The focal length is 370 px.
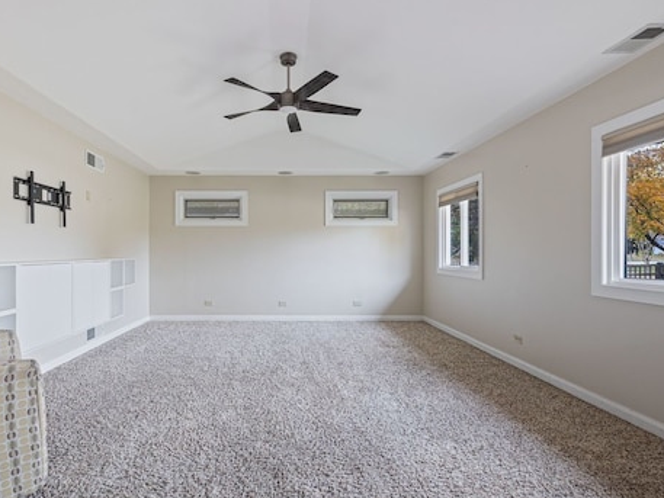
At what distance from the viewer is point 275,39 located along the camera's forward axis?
9.94 feet

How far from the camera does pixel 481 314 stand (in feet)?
15.0

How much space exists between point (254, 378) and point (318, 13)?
2.96 m

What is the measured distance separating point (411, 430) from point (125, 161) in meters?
4.88

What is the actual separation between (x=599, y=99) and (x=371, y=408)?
9.15 feet

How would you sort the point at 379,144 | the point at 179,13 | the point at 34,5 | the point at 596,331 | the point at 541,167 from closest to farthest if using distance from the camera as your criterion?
the point at 34,5 → the point at 179,13 → the point at 596,331 → the point at 541,167 → the point at 379,144

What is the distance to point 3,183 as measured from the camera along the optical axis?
2753 millimetres

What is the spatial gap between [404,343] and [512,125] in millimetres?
2674

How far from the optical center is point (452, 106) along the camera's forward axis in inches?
147

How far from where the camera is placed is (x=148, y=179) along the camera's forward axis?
5.72m

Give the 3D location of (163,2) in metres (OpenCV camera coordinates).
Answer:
(-1.12, -1.62, 2.32)

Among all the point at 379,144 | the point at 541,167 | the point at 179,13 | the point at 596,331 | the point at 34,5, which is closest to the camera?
the point at 34,5

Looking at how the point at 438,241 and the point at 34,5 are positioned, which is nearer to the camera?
the point at 34,5

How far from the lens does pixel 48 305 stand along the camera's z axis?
2890 mm

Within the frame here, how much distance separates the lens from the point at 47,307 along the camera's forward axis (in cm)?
287

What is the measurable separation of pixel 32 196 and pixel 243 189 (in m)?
3.17

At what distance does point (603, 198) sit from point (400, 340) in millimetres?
2692

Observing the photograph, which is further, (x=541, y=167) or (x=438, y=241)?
(x=438, y=241)

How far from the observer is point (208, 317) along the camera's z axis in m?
5.84

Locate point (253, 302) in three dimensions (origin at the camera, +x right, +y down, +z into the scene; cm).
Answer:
(-134, 89, 595)

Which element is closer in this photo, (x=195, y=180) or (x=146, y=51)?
(x=146, y=51)

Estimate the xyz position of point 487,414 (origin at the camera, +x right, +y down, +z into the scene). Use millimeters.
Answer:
(1038, 1142, 2677)

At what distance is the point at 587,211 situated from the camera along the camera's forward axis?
10.1 ft
